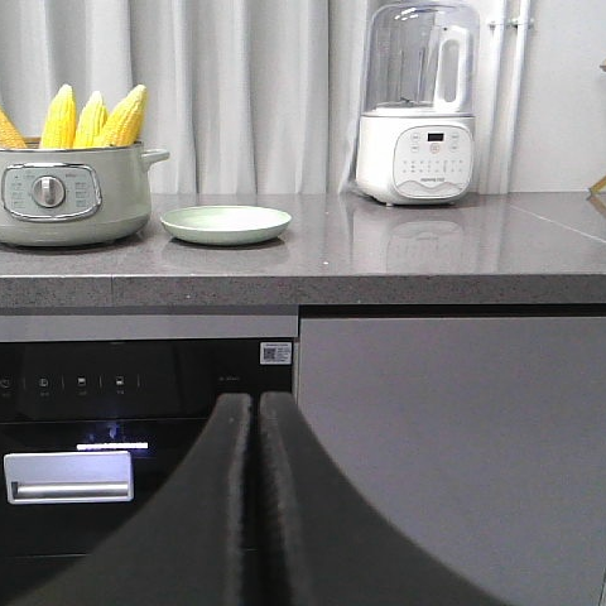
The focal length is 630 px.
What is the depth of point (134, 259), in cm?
80.1
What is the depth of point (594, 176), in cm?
136.7
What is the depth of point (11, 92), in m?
1.277
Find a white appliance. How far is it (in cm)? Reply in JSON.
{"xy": [418, 106], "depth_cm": 117.3}
